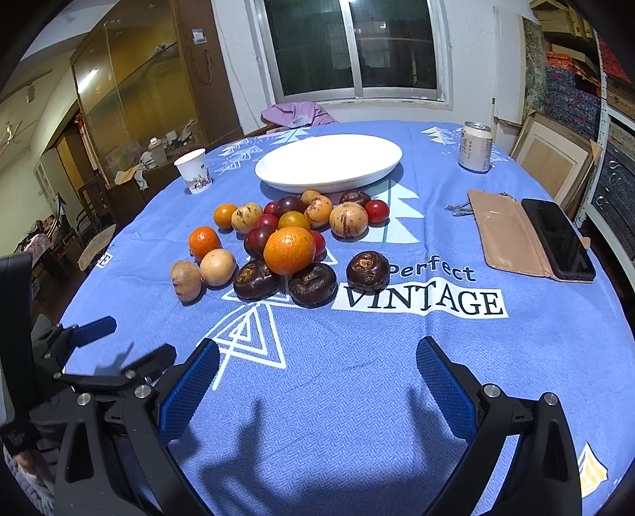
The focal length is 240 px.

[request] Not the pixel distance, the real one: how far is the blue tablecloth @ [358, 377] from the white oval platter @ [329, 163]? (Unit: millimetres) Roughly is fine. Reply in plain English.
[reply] 388 mm or so.
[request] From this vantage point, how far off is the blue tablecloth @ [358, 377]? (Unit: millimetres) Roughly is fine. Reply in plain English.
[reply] Approximately 163 mm.
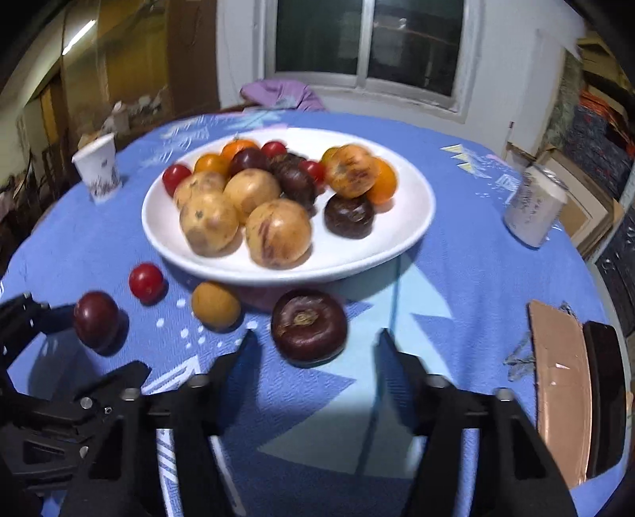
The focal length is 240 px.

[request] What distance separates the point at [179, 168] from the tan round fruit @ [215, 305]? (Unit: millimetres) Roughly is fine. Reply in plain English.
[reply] Approximately 147 mm.
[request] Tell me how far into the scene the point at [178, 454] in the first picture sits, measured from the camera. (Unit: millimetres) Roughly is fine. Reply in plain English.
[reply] I'd estimate 125 mm.
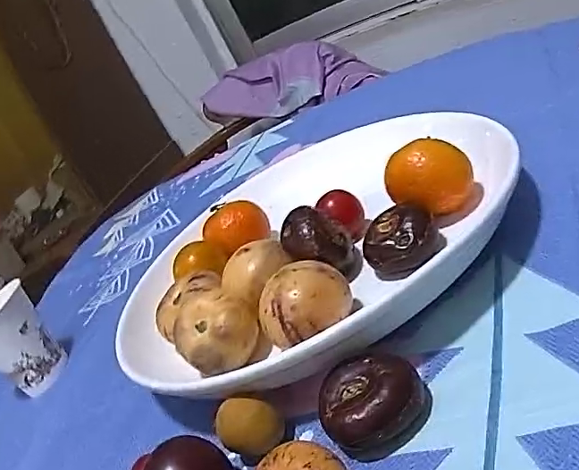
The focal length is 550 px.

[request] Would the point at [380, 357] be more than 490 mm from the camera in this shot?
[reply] Nope
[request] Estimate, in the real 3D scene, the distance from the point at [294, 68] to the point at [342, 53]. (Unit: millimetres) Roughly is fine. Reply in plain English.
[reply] Roughly 108 mm in a straight line.
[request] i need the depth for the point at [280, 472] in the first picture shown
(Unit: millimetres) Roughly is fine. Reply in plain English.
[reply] The depth is 118 mm.
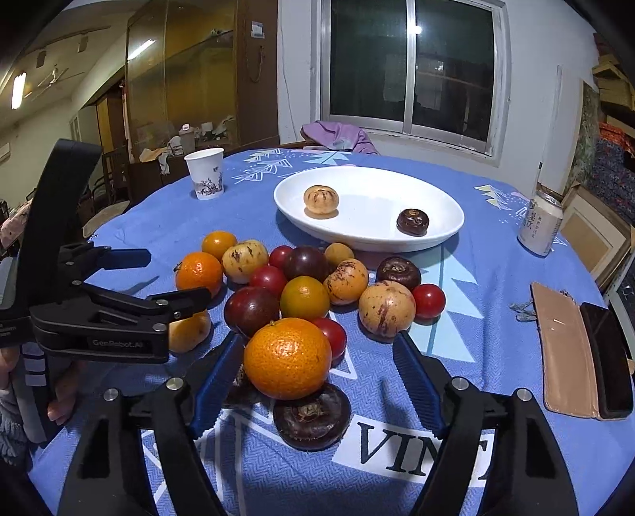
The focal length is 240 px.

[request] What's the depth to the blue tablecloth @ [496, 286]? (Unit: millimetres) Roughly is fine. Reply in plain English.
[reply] I'd say 218 mm.
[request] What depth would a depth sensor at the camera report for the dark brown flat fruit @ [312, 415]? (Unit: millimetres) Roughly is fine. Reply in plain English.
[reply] Somewhere near 114 mm.
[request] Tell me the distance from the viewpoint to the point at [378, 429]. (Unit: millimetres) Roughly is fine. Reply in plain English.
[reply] It's about 122 mm away.
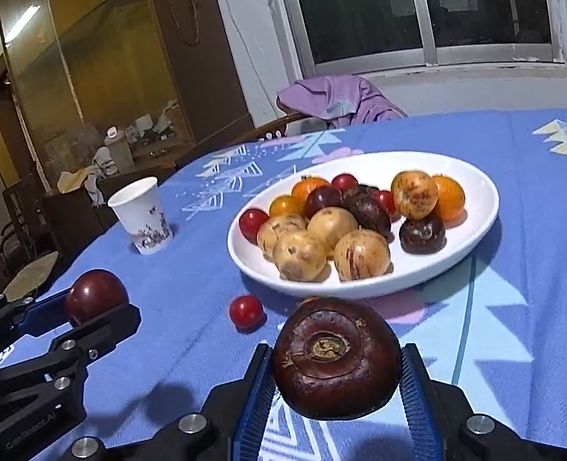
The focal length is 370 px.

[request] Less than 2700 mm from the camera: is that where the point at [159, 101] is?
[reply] Yep
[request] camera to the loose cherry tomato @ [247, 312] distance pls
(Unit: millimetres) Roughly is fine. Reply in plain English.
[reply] Close to 282 mm.
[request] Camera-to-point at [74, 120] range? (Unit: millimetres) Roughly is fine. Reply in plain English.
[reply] The depth is 1585 mm.
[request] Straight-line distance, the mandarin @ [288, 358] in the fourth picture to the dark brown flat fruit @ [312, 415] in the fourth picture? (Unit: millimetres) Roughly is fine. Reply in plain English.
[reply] About 38 mm.
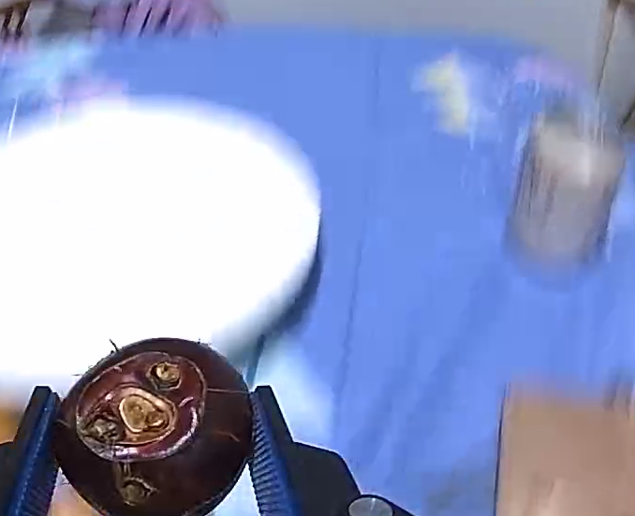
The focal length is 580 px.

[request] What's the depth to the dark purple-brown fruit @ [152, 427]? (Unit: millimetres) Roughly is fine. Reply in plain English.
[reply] Roughly 112 mm.
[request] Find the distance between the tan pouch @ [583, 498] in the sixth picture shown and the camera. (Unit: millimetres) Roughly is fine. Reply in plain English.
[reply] Looks like 227 mm.
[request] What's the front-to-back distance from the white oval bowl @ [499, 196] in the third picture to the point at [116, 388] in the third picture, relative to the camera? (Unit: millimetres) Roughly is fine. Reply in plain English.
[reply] Around 128 mm, I think.
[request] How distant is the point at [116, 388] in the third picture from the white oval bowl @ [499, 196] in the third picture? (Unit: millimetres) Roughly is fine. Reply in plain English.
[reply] I get 273 mm.
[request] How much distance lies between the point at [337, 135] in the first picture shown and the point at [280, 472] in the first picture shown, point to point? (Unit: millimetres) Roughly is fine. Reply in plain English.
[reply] roughly 564 mm
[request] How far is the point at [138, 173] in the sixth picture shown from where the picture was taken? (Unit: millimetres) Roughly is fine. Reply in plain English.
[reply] The depth is 388 mm.
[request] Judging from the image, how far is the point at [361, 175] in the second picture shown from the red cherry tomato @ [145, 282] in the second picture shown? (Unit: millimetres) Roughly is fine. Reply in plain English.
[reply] The distance is about 161 mm.
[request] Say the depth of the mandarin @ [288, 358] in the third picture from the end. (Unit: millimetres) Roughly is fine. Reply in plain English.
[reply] The camera is 108 mm from the mandarin @ [288, 358] in the third picture from the end.
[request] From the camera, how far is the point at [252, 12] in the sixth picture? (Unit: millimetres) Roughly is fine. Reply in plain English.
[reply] I'd say 1359 mm.
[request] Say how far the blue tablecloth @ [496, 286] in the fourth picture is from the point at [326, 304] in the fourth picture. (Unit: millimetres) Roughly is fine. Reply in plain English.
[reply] Looks like 195 mm.
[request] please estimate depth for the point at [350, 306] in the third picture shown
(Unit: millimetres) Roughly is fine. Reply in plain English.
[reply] The camera is 249 mm from the point at [350, 306] in the third picture shown.
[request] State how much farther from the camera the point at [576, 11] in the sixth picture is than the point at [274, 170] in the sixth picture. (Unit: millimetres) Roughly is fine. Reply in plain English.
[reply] It's 935 mm deeper.
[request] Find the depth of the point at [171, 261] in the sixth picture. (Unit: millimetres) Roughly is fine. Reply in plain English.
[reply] Looks like 324 mm.
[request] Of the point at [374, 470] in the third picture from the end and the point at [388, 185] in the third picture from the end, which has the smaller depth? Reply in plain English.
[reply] Should be the point at [374, 470] in the third picture from the end.
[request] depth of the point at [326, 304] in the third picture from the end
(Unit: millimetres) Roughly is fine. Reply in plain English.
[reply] It's about 175 mm away.
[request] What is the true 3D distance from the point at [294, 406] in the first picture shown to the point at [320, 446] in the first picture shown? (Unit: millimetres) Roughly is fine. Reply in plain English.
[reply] I'd say 35 mm.
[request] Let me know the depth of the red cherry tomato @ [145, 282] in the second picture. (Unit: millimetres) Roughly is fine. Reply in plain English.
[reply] The camera is 132 mm from the red cherry tomato @ [145, 282] in the second picture.
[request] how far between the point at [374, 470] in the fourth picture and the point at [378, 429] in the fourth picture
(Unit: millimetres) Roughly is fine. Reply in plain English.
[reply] Around 28 mm, point to point.
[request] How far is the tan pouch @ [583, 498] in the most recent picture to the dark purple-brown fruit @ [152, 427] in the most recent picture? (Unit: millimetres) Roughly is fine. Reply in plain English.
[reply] I'd say 209 mm.
